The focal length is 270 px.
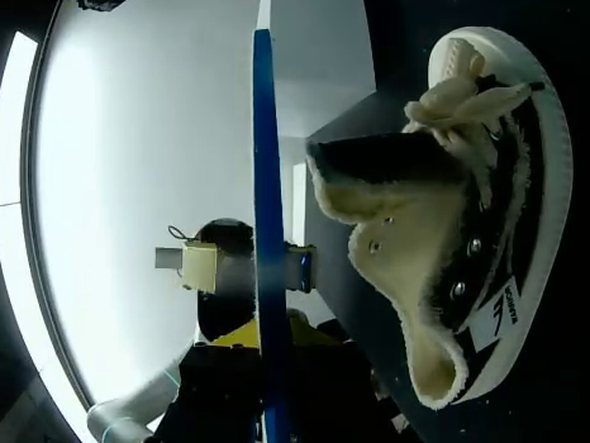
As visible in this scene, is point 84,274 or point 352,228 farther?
point 84,274

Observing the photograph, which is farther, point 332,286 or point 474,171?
point 332,286

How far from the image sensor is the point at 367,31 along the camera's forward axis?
0.298 m

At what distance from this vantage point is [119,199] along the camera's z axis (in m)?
1.389

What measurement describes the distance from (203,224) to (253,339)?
1529mm

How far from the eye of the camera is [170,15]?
1231mm

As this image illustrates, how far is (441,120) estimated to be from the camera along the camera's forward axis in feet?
0.331

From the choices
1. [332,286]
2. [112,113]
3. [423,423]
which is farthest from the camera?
[112,113]

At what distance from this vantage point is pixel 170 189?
1.449m

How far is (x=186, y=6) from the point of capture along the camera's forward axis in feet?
4.072

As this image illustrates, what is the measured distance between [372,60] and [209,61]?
56.67 inches

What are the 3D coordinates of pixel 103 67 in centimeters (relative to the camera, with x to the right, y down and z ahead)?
(-124.0, -103.0, 120.1)

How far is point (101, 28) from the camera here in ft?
3.683

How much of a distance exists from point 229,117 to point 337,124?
117.4cm

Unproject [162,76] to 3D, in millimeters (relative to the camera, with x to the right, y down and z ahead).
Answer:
(-793, -896, 1316)

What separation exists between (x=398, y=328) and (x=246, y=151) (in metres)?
1.395

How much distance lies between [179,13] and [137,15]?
0.317m

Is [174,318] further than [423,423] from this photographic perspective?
Yes

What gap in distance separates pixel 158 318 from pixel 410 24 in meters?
1.898

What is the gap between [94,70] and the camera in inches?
46.75

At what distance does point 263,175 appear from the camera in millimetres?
82

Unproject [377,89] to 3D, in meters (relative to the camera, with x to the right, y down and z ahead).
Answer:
(0.111, -0.172, 0.308)

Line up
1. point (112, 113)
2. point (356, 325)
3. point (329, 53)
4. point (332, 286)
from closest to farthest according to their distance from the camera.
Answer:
point (329, 53)
point (356, 325)
point (332, 286)
point (112, 113)
